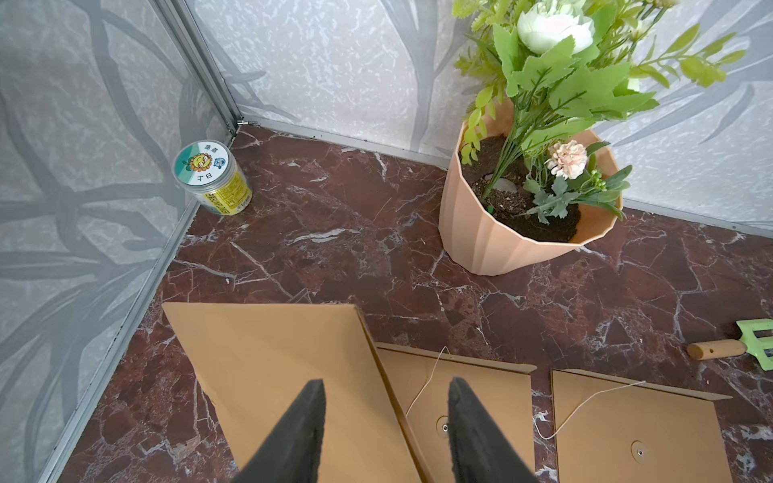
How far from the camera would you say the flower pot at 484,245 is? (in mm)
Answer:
335 millimeters
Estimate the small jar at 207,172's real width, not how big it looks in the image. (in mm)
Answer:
79 millimeters
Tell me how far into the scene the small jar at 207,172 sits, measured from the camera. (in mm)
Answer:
398 millimeters
